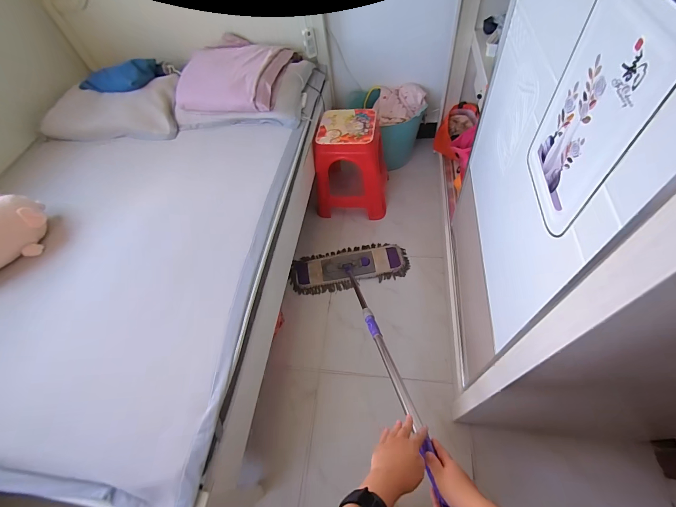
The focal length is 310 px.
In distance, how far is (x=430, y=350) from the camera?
1.32m

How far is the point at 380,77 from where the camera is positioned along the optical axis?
189.5 cm

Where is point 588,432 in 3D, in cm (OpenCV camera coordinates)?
(91.1, 65.1, 113.7)

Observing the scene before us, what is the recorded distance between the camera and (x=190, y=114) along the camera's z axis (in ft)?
5.24

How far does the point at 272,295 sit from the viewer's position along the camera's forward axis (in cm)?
114.5

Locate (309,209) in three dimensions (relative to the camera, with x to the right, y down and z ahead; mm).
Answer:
(-161, -246, 1759)

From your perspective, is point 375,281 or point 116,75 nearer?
point 375,281

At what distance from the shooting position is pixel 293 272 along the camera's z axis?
1622 mm

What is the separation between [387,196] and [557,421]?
4.228 feet

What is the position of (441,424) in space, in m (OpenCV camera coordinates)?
(0.401, 0.658, 1.205)

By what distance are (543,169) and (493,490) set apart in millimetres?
1127

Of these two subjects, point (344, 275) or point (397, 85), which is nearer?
point (344, 275)

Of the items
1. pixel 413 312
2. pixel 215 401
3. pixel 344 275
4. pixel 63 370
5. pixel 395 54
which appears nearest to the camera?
pixel 215 401

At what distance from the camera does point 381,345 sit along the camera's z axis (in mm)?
891

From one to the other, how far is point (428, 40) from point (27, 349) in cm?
227.4

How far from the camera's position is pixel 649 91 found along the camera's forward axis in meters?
0.35

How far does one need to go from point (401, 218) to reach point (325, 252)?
18.21 inches

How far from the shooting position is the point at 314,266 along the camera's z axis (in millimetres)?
1622

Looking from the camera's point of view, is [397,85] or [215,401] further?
[397,85]

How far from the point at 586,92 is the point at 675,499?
1411 mm

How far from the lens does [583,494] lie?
110.0cm

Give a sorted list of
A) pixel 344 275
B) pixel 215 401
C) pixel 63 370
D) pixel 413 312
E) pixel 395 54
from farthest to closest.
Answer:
1. pixel 395 54
2. pixel 344 275
3. pixel 413 312
4. pixel 63 370
5. pixel 215 401

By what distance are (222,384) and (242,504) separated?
65.6 cm
